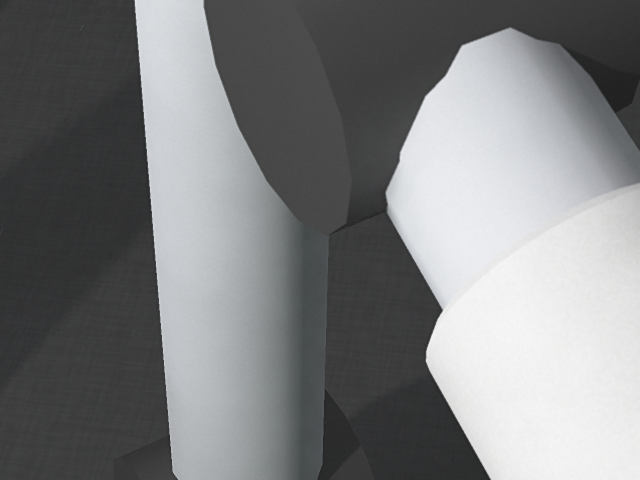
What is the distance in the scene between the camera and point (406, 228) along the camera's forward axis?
0.424 m

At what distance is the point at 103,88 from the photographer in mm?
1067

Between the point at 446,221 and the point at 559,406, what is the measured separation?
52mm

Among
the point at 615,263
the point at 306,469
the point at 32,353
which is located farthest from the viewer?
the point at 32,353

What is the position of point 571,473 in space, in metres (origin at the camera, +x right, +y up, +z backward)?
(0.049, -0.045, -0.378)

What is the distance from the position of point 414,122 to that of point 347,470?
0.988ft

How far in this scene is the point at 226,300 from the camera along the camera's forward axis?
585 millimetres

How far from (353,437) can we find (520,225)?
0.312 metres

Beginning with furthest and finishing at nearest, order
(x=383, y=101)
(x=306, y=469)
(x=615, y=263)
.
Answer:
(x=306, y=469)
(x=383, y=101)
(x=615, y=263)

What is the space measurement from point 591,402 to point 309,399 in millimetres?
274

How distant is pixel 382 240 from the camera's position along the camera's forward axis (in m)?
0.977

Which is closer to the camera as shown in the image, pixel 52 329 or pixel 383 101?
pixel 383 101

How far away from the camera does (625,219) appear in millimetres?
388

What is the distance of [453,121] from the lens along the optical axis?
413mm

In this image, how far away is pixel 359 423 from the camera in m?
0.895

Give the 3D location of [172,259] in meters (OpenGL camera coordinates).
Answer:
(-0.044, -0.006, -0.582)

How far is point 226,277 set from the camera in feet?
1.892

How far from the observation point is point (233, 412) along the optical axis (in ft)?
2.069

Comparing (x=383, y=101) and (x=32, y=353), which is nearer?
(x=383, y=101)

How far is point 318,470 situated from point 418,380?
224 mm

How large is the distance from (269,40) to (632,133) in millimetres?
621

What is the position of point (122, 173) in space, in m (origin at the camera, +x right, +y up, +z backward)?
(-0.103, 0.035, -1.019)
